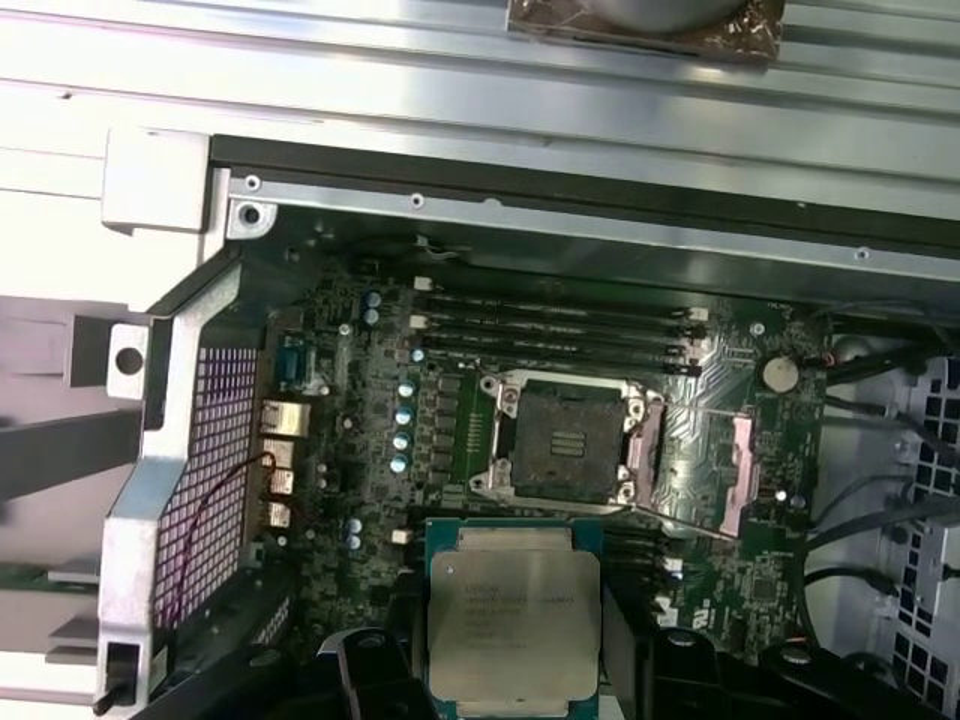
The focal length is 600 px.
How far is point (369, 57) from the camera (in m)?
0.35
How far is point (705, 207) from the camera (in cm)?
18.1
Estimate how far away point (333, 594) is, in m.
0.34
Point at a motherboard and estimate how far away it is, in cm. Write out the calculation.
Location: (441, 389)
Opposite edges: (263, 449), (817, 466)
Apparent size = √((817 − 263)² + (466 − 449)²) = 554 px
True size ≈ 30.2 cm
Depth = focal length × true size ÷ apparent size = 600 × 30.2 ÷ 554 = 32.7 cm
